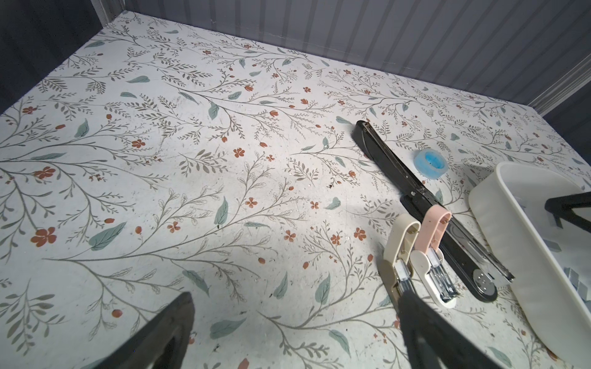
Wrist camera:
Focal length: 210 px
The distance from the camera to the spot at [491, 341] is 234 mm.
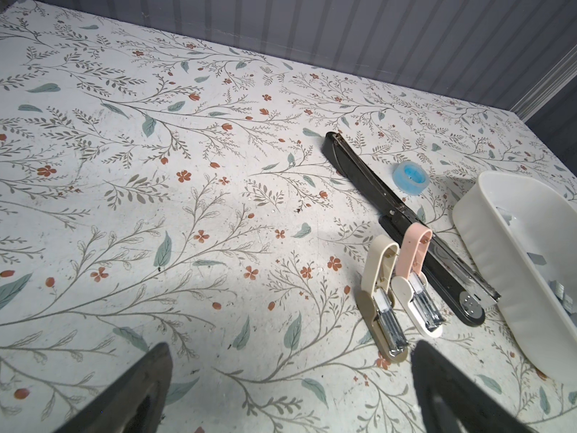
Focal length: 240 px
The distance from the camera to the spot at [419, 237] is 231 mm.
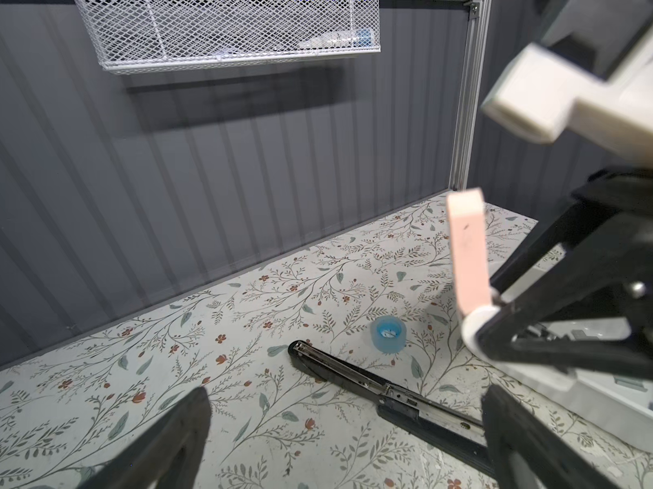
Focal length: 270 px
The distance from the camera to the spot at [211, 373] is 403 mm.
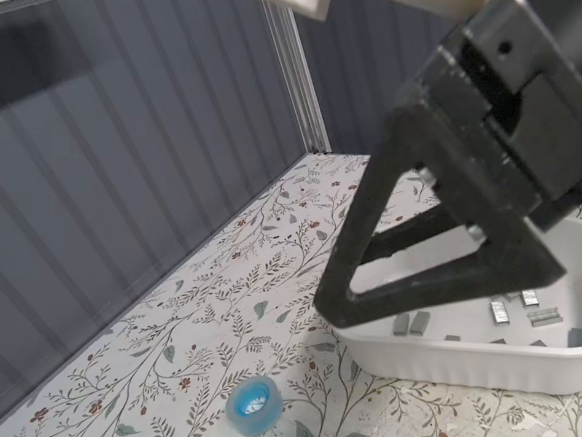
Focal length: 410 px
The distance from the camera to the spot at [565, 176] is 99 mm.
